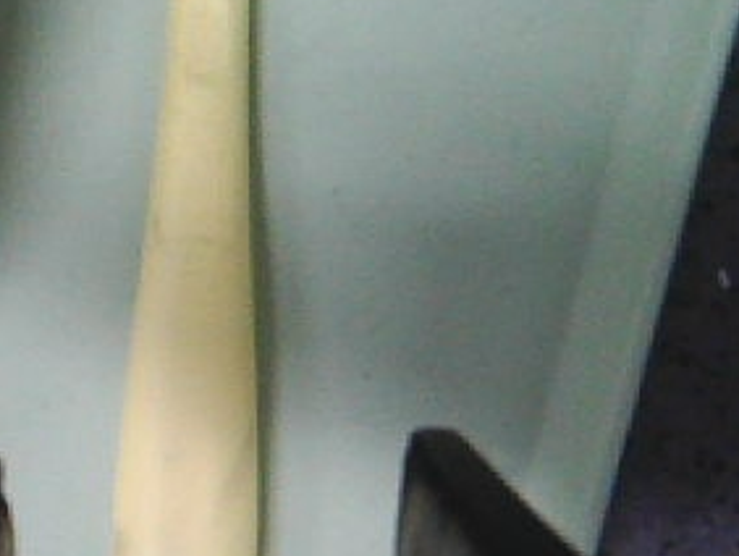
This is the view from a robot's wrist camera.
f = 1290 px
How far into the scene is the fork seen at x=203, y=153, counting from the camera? 188 millimetres
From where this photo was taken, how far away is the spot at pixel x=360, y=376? 198 millimetres
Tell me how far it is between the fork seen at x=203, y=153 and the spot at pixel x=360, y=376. 41 millimetres
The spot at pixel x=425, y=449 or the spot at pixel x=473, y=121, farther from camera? the spot at pixel x=473, y=121
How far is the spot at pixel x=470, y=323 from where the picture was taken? 197 millimetres
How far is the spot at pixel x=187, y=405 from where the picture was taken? 191 millimetres
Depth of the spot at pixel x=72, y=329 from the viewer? 195 millimetres
